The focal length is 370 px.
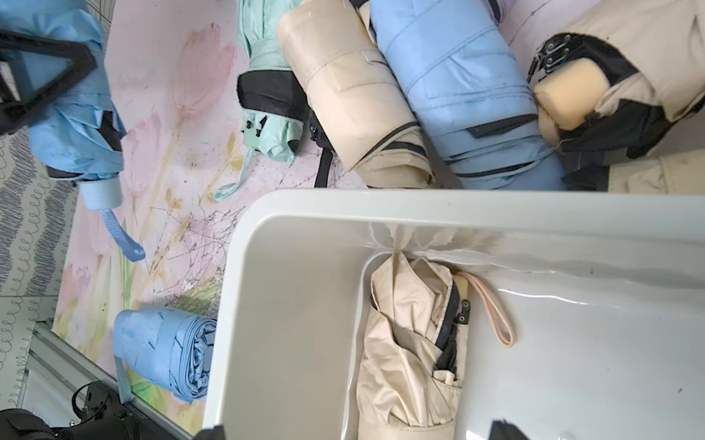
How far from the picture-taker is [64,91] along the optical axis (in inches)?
11.04

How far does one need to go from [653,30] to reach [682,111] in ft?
0.130

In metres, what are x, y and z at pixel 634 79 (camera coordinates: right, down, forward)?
(0.133, -0.061, 0.176)

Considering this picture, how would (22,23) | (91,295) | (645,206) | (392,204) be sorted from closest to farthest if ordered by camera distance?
1. (645,206)
2. (392,204)
3. (22,23)
4. (91,295)

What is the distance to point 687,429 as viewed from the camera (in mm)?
189

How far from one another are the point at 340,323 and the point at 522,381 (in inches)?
4.78

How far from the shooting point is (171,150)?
0.461 meters

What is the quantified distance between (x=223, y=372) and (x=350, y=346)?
0.333ft

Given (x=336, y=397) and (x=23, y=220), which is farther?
(x=23, y=220)

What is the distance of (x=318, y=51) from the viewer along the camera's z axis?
0.766 ft

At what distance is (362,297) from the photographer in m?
0.249

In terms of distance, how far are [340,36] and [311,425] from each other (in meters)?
0.230

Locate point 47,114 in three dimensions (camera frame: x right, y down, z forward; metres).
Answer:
(-0.229, -0.073, 0.278)

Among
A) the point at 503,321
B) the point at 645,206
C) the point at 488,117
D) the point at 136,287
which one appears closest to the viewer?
the point at 645,206

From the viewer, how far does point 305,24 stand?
23.6 centimetres

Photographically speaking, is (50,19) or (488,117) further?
(50,19)

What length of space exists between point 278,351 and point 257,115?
0.682ft

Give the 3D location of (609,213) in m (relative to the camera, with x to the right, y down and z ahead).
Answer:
(0.070, -0.001, 0.100)

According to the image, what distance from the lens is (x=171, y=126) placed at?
46.8 cm

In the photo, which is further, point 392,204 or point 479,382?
point 479,382

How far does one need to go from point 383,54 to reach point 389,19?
0.023 meters

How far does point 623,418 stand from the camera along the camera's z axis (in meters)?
0.203

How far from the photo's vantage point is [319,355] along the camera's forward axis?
22.5 cm
